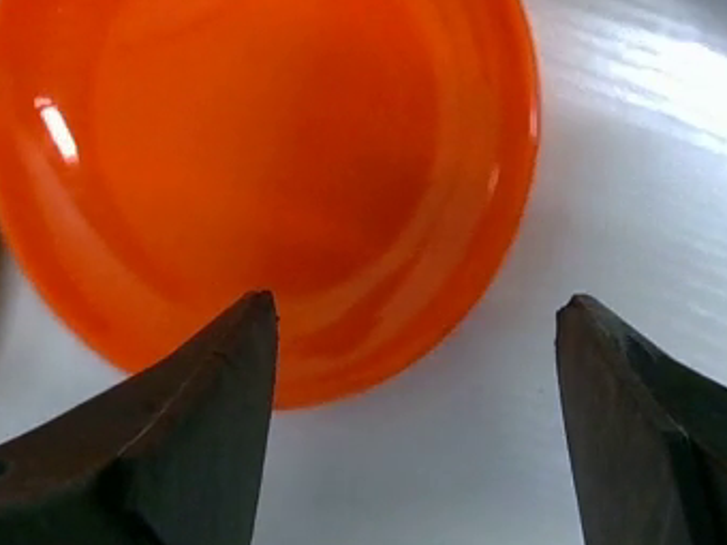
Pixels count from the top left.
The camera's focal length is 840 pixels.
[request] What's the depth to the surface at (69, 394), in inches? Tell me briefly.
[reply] It's about 9.9 inches away.
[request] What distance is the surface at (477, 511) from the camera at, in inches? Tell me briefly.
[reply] Around 8.7 inches.
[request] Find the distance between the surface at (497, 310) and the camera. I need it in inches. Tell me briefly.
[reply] Depth: 8.3 inches.
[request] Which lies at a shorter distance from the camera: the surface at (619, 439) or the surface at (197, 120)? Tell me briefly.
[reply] The surface at (619, 439) is closer to the camera.
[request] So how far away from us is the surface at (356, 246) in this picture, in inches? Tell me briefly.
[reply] Its depth is about 8.5 inches.
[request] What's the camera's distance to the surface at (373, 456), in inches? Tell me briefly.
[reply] Maybe 9.0 inches.
